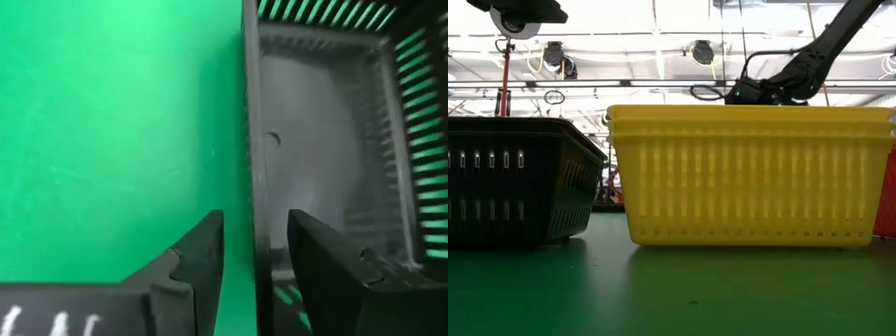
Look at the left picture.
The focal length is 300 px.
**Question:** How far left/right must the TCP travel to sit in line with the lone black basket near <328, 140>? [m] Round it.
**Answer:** right: 0.04

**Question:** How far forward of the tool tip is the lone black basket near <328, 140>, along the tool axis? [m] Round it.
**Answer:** 0.05

